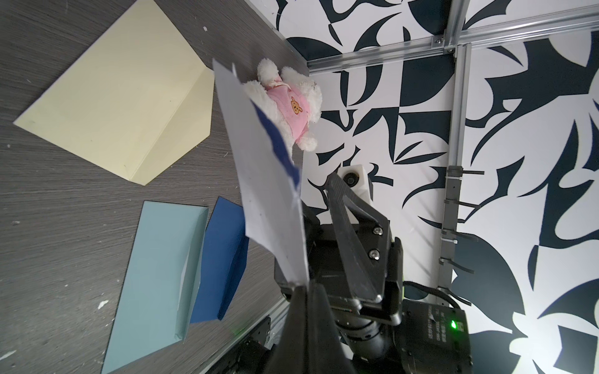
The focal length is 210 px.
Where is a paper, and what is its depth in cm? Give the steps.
Location: (125, 109)
Opposite edges: (81, 157), (192, 48)
Size in the image = sqrt((192 - 81)^2 + (157 - 48)^2) = 156 px
Actual size: about 22.3 cm
Distance = focal length * actual size / size in the image = 210 * 22.3 / 156 = 30.0 cm
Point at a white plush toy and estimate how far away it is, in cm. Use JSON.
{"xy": [288, 99], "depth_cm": 48.9}
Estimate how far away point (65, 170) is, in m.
0.23
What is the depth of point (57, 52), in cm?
22.4
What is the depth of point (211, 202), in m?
0.41
